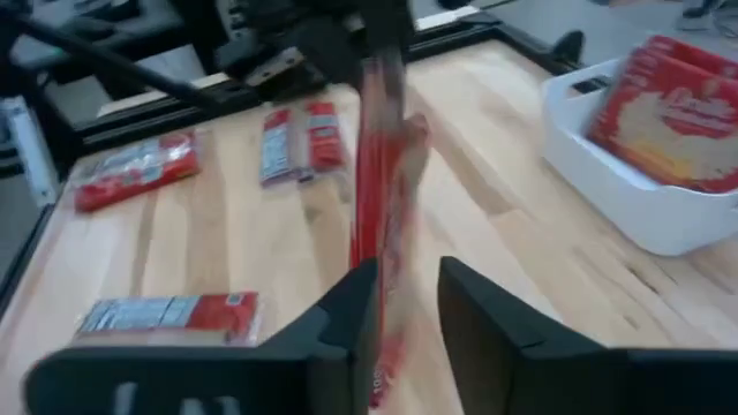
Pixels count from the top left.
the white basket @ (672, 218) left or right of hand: Right.
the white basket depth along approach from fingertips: 16.9 centimetres.
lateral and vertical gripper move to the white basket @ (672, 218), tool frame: 21.9 centimetres right; 5.1 centimetres down.
